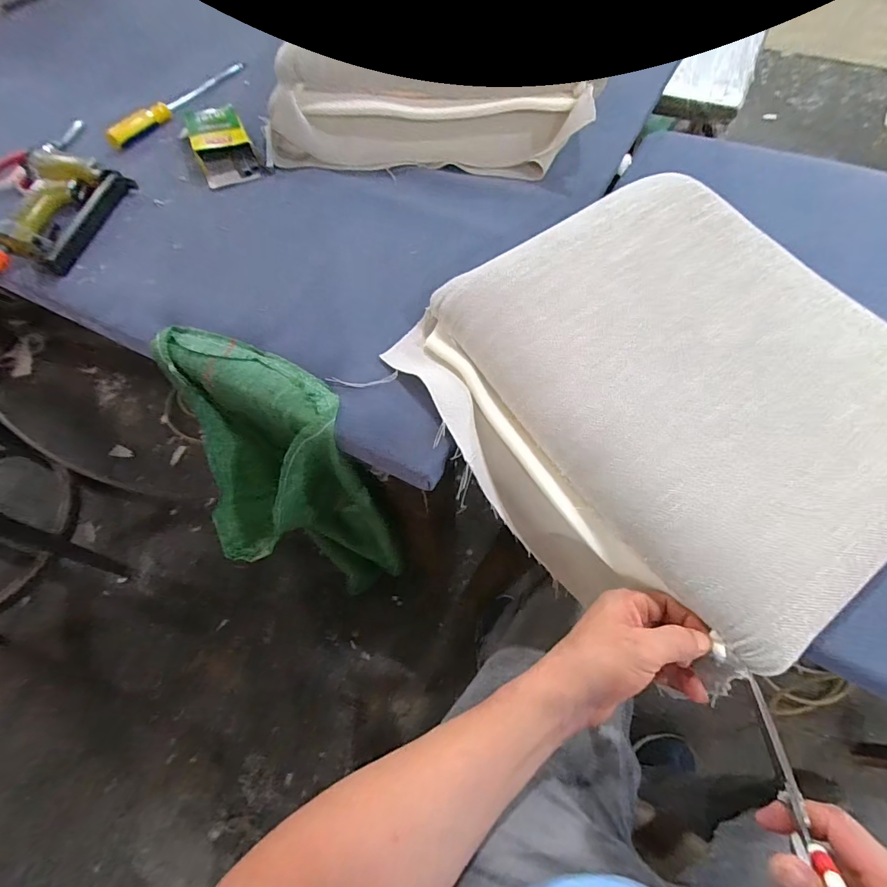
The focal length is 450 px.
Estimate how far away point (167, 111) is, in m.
0.699
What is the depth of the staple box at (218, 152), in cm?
64.0
